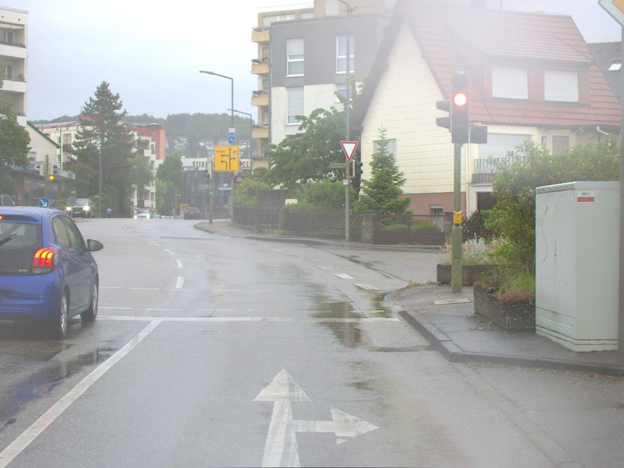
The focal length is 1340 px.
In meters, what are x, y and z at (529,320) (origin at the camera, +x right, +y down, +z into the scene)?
(2.24, 0.89, 13.79)

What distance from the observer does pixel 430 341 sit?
14485 millimetres

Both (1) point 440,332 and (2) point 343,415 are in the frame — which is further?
(1) point 440,332

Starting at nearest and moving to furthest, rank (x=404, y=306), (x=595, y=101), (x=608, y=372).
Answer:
1. (x=608, y=372)
2. (x=404, y=306)
3. (x=595, y=101)

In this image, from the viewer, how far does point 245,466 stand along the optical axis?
7703 mm

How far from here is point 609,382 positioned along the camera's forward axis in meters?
11.1

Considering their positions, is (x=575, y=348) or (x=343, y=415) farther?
(x=575, y=348)

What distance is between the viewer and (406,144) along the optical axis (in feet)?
171

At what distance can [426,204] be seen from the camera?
50.9 m

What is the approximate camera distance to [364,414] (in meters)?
9.72

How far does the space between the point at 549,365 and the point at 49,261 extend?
18.4 feet

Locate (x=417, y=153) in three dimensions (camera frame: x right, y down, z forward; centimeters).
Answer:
(407, -307, 5147)

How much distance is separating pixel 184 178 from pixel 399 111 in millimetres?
27228

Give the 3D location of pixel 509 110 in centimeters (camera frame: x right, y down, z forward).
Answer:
(720, -448, 4869)

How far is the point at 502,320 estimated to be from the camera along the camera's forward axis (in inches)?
567

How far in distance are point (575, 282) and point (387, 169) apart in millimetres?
35483

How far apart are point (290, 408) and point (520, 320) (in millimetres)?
4521

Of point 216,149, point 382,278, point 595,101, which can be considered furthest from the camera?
point 216,149

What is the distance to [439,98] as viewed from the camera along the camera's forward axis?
5003 cm

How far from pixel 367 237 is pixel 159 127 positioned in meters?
32.8

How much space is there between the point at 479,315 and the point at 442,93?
34.2 meters

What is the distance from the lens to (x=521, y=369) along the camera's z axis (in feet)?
38.9

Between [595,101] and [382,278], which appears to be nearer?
[382,278]
